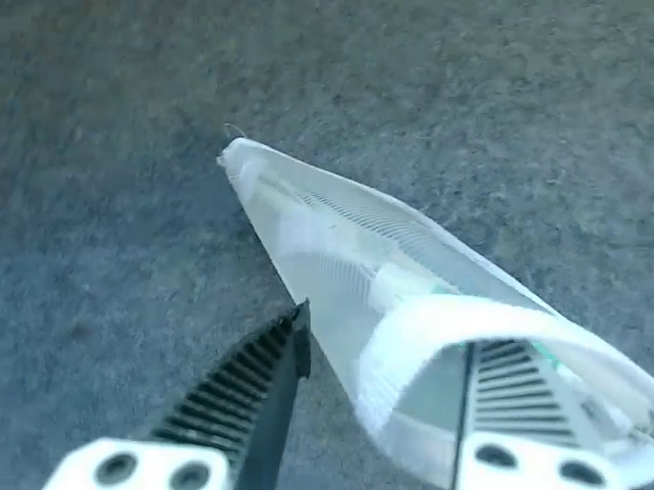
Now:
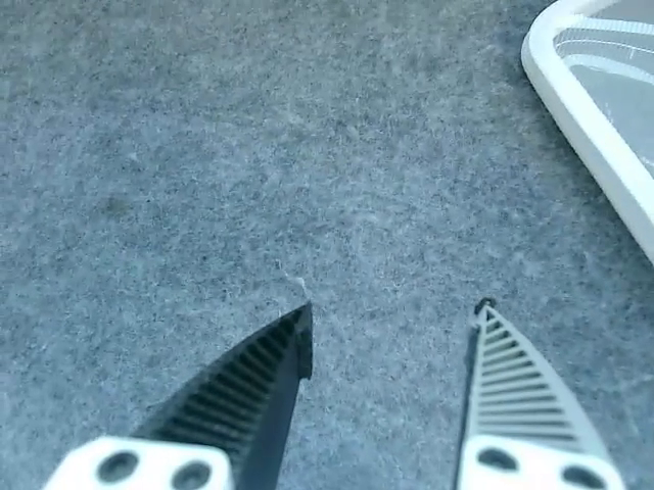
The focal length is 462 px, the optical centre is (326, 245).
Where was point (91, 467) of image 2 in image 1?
on the gripper
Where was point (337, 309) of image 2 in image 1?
hidden
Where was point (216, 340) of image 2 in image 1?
hidden
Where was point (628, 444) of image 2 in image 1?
hidden
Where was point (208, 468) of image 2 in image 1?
on the gripper
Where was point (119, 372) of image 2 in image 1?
hidden
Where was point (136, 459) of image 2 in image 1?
on the gripper
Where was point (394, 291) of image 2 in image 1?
hidden
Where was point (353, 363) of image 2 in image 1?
hidden
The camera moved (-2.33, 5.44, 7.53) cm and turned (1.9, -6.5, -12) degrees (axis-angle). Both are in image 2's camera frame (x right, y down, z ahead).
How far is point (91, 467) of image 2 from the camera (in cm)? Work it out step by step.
Match in image 1: it moves with the camera, so can't triangulate
Estimated depth: about 7.2 cm
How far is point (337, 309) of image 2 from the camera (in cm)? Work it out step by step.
Match in image 1: hidden, so can't triangulate
Estimated depth: about 21.0 cm
